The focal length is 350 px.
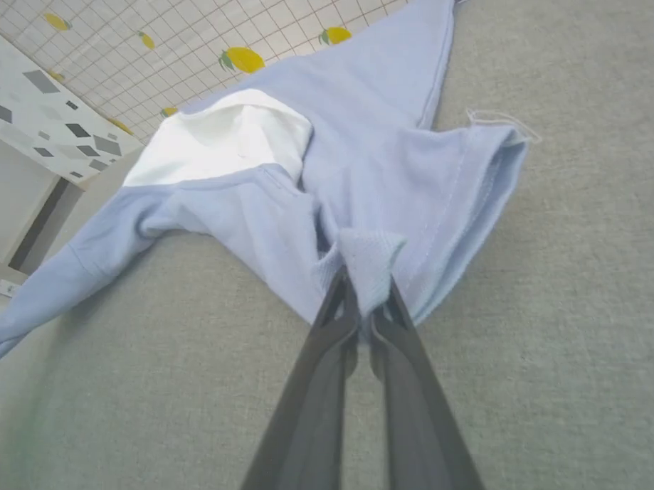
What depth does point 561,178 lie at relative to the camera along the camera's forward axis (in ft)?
0.525

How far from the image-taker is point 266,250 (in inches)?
8.07

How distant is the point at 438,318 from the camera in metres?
0.161

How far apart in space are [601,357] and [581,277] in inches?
1.27

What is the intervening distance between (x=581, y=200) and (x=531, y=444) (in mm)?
107

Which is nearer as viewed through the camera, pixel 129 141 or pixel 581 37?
pixel 581 37

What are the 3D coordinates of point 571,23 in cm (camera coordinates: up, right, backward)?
(13.9, 15.2, -20.2)

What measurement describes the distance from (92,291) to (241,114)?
0.207 m

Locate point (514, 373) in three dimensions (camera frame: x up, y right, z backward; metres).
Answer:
(-0.052, 0.076, -0.136)

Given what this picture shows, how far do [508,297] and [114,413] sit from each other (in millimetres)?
263

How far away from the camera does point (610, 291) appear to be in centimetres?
13.1

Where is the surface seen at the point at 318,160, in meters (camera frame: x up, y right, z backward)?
(0.058, -0.005, -0.240)

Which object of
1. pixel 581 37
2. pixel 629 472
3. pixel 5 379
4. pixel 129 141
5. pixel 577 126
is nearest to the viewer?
pixel 629 472

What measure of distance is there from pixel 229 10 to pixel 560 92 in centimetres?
79.8

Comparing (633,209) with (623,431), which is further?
(633,209)

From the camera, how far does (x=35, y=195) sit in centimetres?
168.7

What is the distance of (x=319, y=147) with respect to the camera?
247 millimetres

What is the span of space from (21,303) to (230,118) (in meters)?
0.226

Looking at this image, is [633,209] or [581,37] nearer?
[633,209]

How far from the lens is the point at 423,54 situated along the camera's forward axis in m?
0.250

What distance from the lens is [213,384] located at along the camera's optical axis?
20.9 centimetres

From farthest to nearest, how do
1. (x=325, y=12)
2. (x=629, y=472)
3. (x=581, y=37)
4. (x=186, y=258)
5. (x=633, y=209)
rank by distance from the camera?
1. (x=325, y=12)
2. (x=186, y=258)
3. (x=581, y=37)
4. (x=633, y=209)
5. (x=629, y=472)

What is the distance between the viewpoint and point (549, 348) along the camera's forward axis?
0.437ft
